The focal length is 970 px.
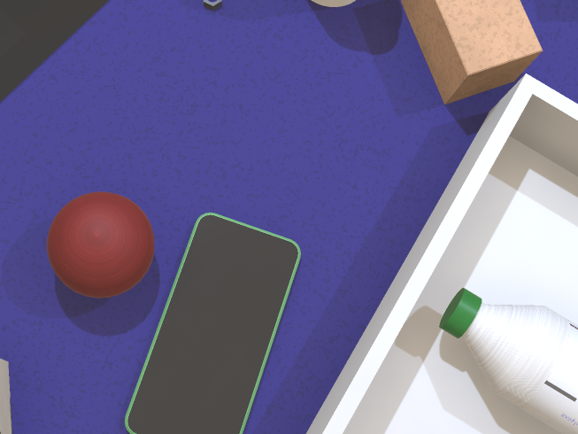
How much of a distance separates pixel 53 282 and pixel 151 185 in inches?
3.60

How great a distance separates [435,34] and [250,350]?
24.7 centimetres

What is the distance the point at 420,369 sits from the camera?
64.3 centimetres

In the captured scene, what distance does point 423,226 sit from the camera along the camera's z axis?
66.8 centimetres

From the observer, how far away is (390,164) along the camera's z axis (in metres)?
0.675

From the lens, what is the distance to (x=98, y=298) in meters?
0.633

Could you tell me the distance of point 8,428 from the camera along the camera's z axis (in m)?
0.596

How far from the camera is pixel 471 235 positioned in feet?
2.188

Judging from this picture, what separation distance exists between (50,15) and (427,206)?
995mm

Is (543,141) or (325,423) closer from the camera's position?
(325,423)

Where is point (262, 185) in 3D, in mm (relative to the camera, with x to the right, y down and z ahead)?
(-18, -22, 662)

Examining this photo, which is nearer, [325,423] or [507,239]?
[325,423]

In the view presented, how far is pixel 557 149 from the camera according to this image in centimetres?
66.5

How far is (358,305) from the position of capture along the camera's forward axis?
2.136ft

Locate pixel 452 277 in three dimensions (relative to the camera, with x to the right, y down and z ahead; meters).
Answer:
(0.111, 0.041, 0.659)

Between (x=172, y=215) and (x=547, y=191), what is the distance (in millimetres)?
262

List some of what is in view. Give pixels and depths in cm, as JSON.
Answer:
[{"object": "bottle", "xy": [551, 371], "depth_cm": 58.8}, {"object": "box", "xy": [469, 22], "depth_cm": 64.0}, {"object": "nut", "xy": [211, 3], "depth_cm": 68.0}, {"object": "phone", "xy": [213, 339], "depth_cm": 62.7}]
